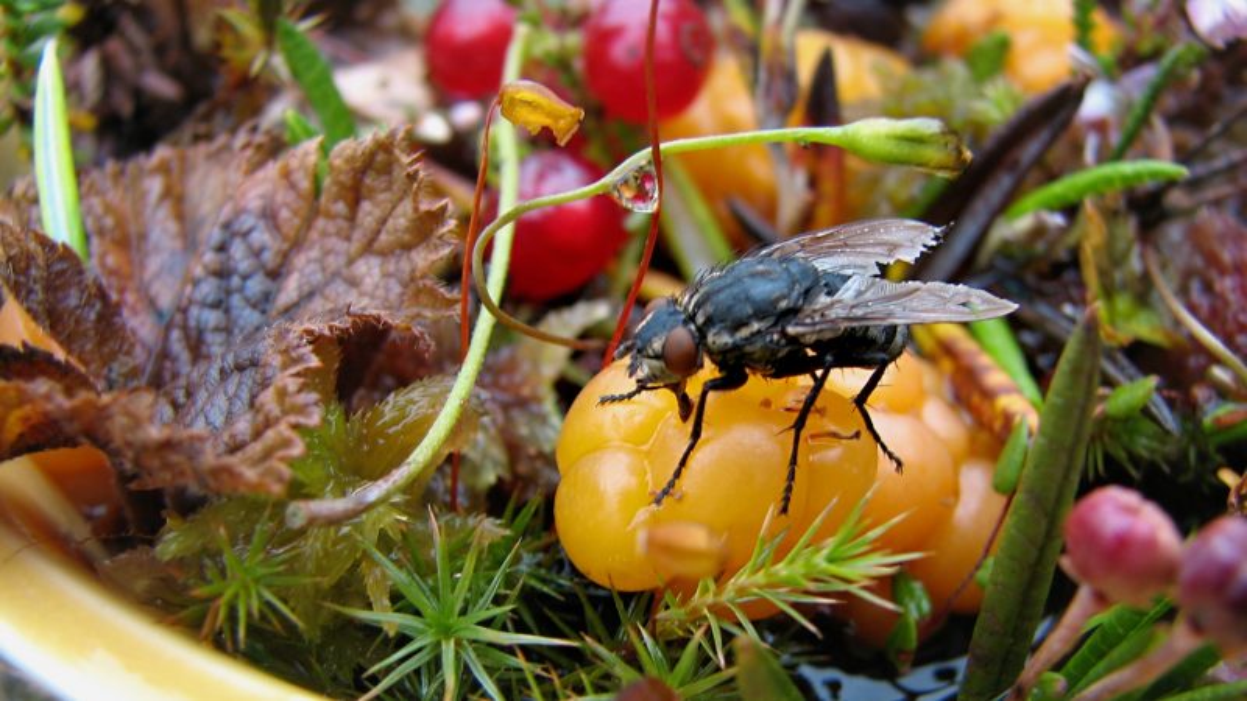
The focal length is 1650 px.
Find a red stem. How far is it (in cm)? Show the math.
Location: (466, 274)
Edge pixels: (451, 508), (494, 97)
Size in pixels = sqrt((494 - 451)^2 + (508 - 97)^2) = 413 px
Real size ≈ 1.3 cm
Depth = focal length * real size / size in pixels = 1650 * 1.3 / 413 = 5.2 cm
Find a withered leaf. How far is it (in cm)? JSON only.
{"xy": [314, 250], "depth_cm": 5.3}
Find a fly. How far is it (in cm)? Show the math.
Location: (795, 323)
Edge pixels: (599, 401), (1013, 304)
Size in pixels = sqrt((1013 - 599)^2 + (401 - 304)^2) = 425 px
Real size ≈ 1.3 cm
Depth = focal length * real size / size in pixels = 1650 * 1.3 / 425 = 5.0 cm
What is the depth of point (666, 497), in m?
0.047
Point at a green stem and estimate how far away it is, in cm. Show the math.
Location: (473, 359)
Edge pixels: (360, 513), (529, 27)
Size in pixels = sqrt((529 - 360)^2 + (513 - 27)^2) = 515 px
Real size ≈ 1.5 cm
Depth = focal length * real size / size in pixels = 1650 * 1.5 / 515 = 4.8 cm
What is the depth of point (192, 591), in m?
0.047
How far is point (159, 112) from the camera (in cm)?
6.9
